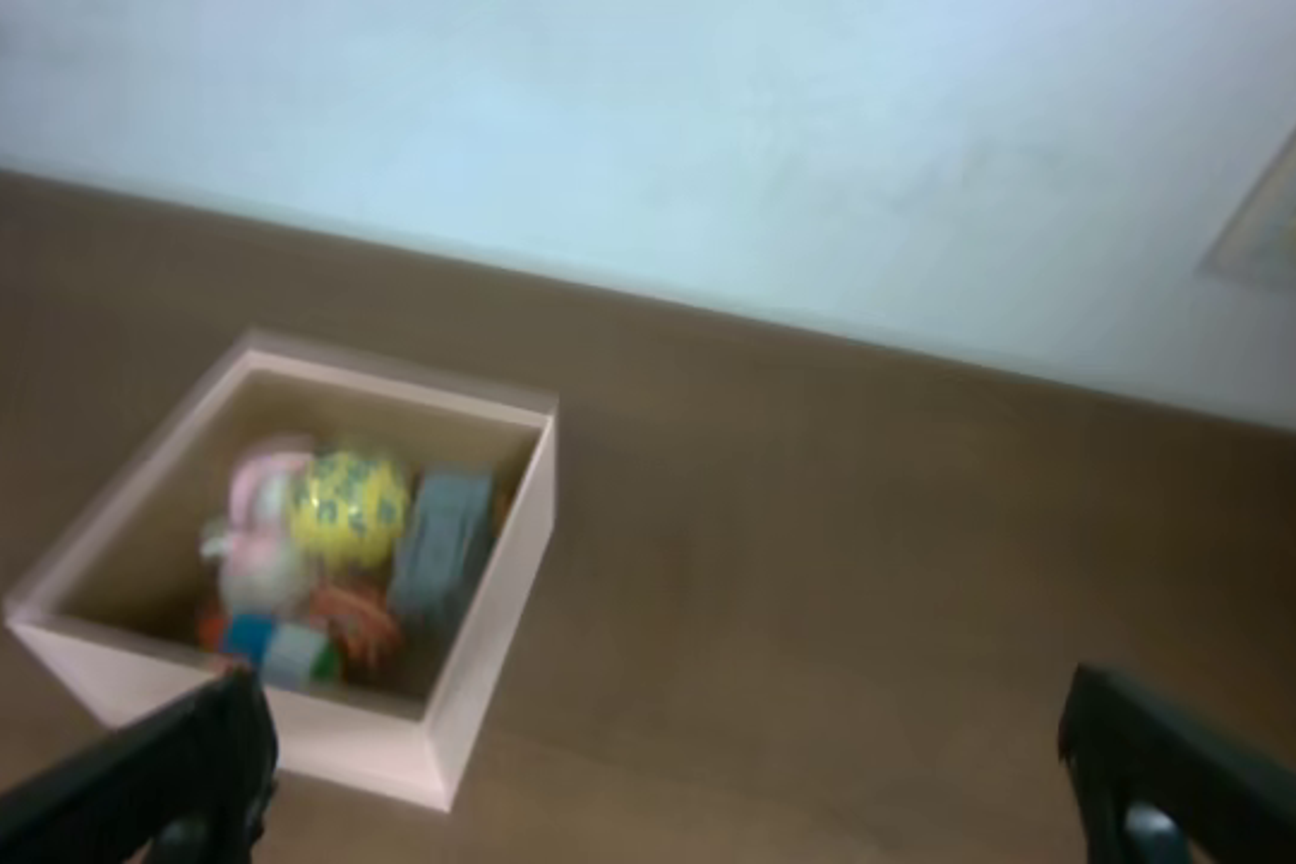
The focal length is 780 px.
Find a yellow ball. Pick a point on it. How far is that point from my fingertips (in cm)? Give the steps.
Where the fingertips would meet: pixel (646, 715), depth ≈ 9.5 cm
Yellow ball: pixel (349, 505), depth ≈ 40.7 cm
Ahead = object depth - fingertip depth = 40.7 - 9.5 = 31.2 cm
Right of the fingertips ≈ -15.6 cm
Down from the fingertips ≈ 0.5 cm
Total distance = √(ahead² + right² + down²) = √(31.2² + (-15.6)² + 0.5²) = 34.9 cm
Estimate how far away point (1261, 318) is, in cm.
60.6
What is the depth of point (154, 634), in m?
0.418
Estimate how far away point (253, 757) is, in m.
0.091
